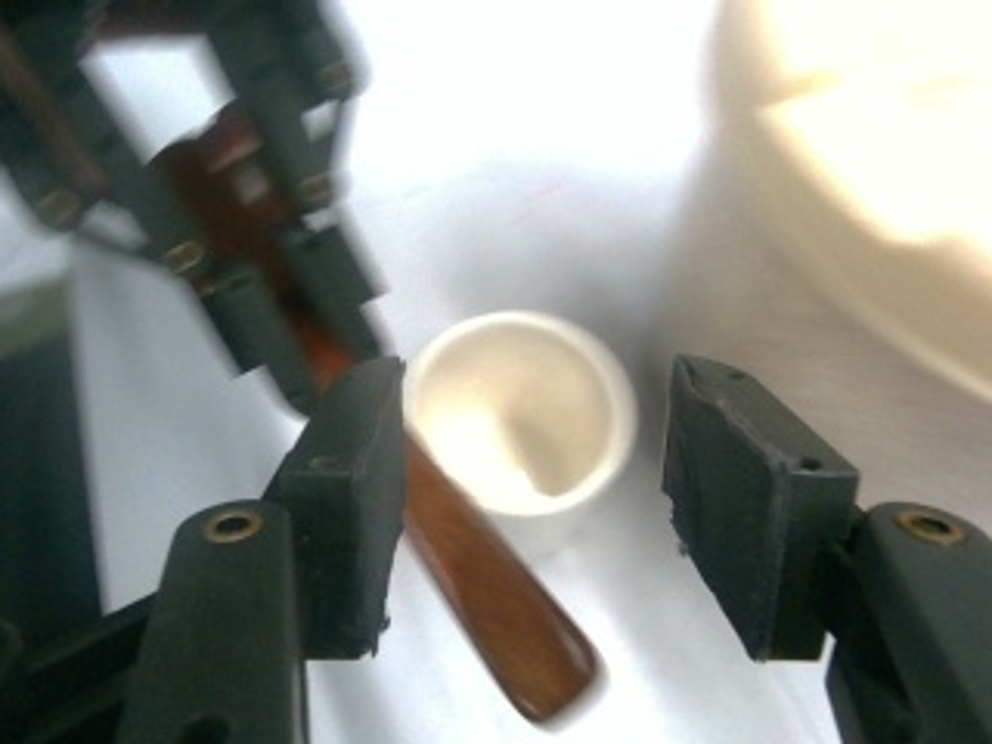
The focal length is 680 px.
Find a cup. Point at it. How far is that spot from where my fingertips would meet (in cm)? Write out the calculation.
Where the fingertips would meet: pixel (529, 410), depth ≈ 11.2 cm
Cup: pixel (519, 401), depth ≈ 23.9 cm
Forward = object depth - fingertip depth = 23.9 - 11.2 = 12.7 cm
Right of the fingertips ≈ 0.6 cm
Down from the fingertips ≈ 0.4 cm
Straight-line distance = √(forward² + right² + down²) = √(12.7² + 0.6² + 0.4²) = 12.7 cm
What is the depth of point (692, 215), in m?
0.23
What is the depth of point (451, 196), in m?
0.32
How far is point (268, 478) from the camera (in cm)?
24.5
